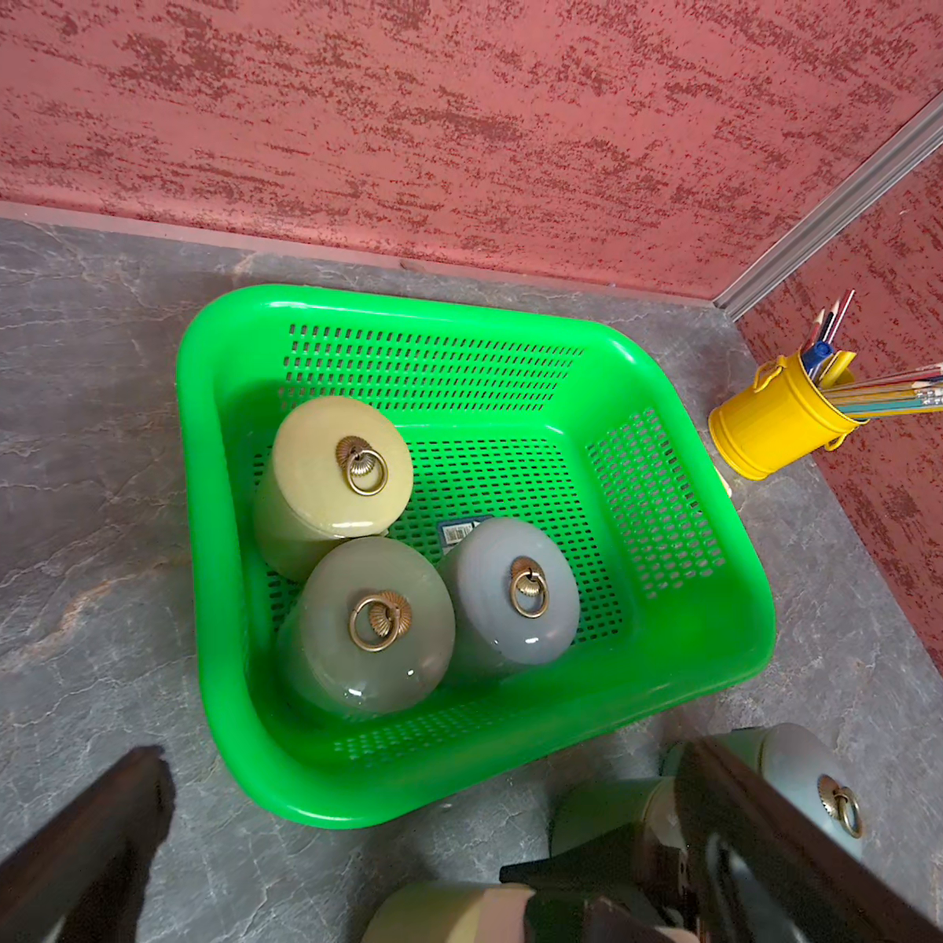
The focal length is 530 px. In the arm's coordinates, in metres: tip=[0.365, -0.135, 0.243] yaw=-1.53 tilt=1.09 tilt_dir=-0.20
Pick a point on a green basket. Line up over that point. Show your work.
Green basket: at (542, 420)
Where the gripper would land: (279, 800)
Offset right in the image ≈ 0.217 m
Offset up in the image ≈ 0.290 m
Image right, in the arm's axes = (cos(yaw), sin(yaw)) = (cos(-1.53), sin(-1.53)) = (0.041, -0.999)
Image up, in the arm's axes = (-sin(yaw), cos(yaw)) = (0.999, 0.041)
Move = offset right · image right + offset up · image up = 0.217 · (0.041, -0.999) + 0.290 · (0.999, 0.041) = (0.299, -0.205) m
Target = tip + move = (0.365, -0.135) + (0.299, -0.205) = (0.664, -0.340) m
Distance to move = √(0.299² + (-0.205)²) = 0.363 m
Lined up to begin with (within 0.02 m)? 0.363 ≥ 0.02, so no
